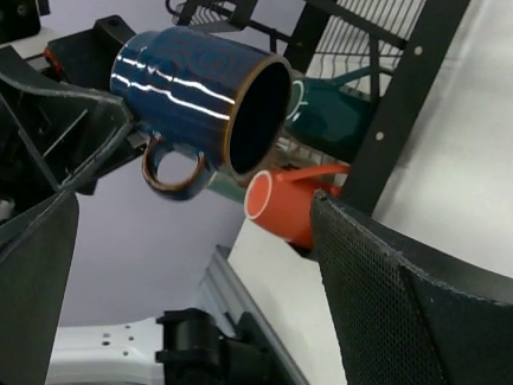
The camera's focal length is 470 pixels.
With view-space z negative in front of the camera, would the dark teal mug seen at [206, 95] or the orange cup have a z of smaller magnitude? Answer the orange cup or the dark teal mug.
the dark teal mug
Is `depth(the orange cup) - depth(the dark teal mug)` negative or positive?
positive
